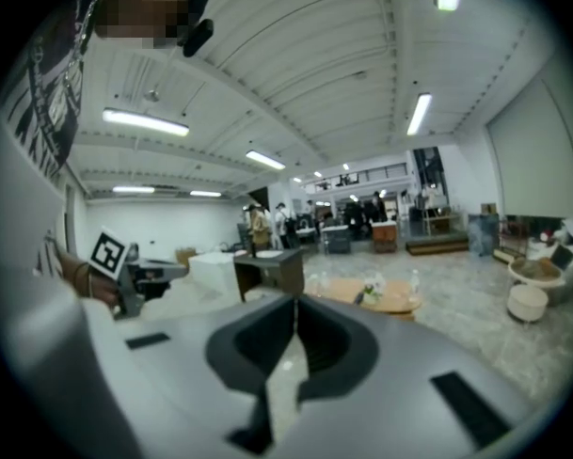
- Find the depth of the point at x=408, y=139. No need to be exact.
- Close to 249 cm.
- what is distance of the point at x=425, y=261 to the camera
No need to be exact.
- The camera is 203 cm from the point at x=425, y=261.
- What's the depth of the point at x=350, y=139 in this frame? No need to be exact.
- About 283 cm from the camera.
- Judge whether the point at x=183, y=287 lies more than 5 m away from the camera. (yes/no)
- No.
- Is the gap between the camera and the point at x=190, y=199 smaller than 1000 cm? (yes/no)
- Yes.
